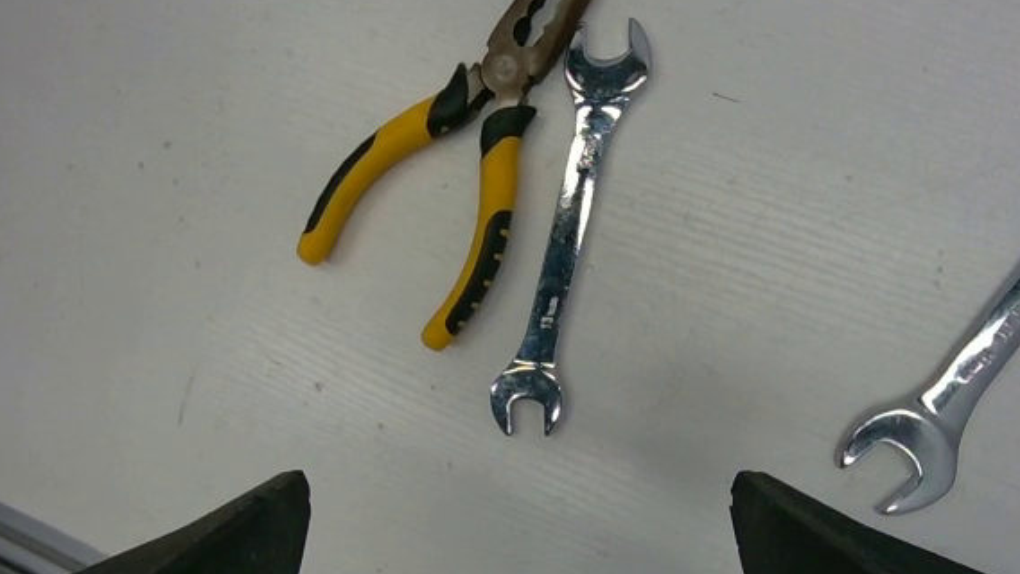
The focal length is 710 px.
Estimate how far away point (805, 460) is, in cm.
25.6
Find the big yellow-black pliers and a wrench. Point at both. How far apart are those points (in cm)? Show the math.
Big yellow-black pliers: at (514, 67), depth ≈ 25.6 cm
Wrench: at (602, 85), depth ≈ 25.7 cm
Offset across the image ≈ 3.3 cm
Depth offset = 25.7 - 25.6 = 0.1 cm
Distance = √(offset across the image² + depth offset²) = √(3.3² + 0.1²) = 3.3 cm
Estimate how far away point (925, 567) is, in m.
0.090
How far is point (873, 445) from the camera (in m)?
0.249
